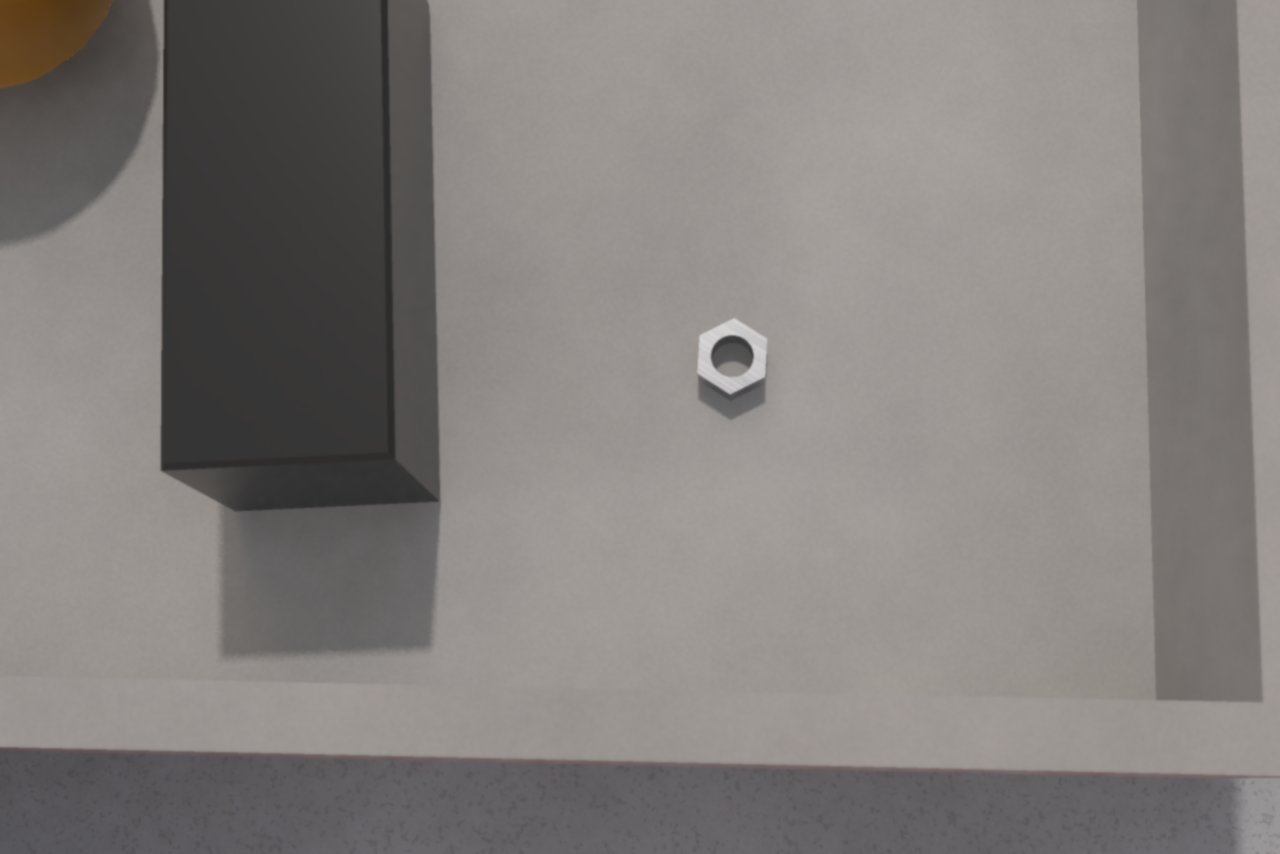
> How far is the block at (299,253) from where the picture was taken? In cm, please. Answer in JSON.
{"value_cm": 32.1}
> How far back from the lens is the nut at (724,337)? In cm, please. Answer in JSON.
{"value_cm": 36.0}
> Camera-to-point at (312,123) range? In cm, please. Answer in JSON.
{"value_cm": 32.5}
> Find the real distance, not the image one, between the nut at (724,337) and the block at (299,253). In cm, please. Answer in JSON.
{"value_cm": 8.5}
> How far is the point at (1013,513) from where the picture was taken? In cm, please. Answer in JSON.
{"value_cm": 35.7}
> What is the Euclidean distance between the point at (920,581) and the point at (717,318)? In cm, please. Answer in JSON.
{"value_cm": 6.4}
